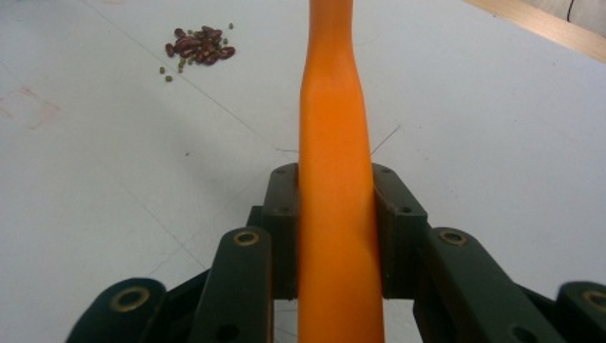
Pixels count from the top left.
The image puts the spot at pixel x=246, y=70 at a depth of 27.0 centimetres.
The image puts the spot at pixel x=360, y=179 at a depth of 9.2 centimetres.
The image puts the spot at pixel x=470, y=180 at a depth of 23.0 centimetres.
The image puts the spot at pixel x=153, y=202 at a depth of 20.2 centimetres.
